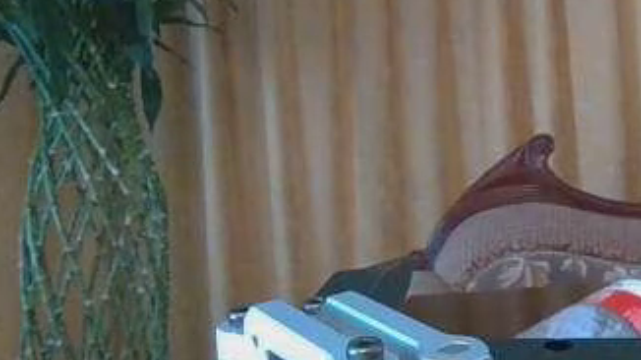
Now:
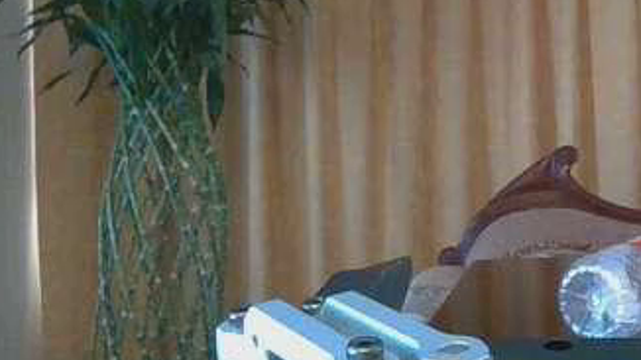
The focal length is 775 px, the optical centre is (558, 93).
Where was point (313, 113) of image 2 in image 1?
[268, 107]
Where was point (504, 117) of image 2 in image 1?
[476, 104]
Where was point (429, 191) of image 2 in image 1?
[398, 187]
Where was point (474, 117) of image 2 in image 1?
[444, 105]
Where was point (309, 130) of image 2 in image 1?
[265, 126]
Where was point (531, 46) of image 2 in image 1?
[503, 26]
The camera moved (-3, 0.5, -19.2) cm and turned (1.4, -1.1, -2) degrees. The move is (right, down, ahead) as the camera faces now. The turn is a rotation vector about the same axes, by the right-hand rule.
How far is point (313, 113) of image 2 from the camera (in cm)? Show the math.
Match in image 1: (268, 107)
Lens distortion: small
With the camera's turn undone = (268, 107) rotated by (-1.4, 1.1, 2) degrees = (284, 116)
Disparity in x = 284 - 313 = -29 px
Pixels from centre = 284 - 558 = -274 px
Depth = (focal length · move right - pixels from centre · move ahead) / disparity = (775 · (-3) - (-274) · (-19.2)) / (-29) = (-2325 - 5260.8) / (-29) = -7585.8 / (-29) = 261.6 cm
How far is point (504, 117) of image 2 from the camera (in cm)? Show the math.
Match in image 1: (476, 104)
Lens distortion: small
With the camera's turn undone = (476, 104) rotated by (-1.4, 1.1, 2) degrees = (490, 120)
Disparity in x = 490 - 504 = -14 px
Pixels from centre = 490 - 558 = -68 px
Depth = (focal length · move right - pixels from centre · move ahead) / disparity = (775 · (-3) - (-68) · (-19.2)) / (-14) = (-2325 - 1305.6) / (-14) = -3630.6 / (-14) = 259.3 cm
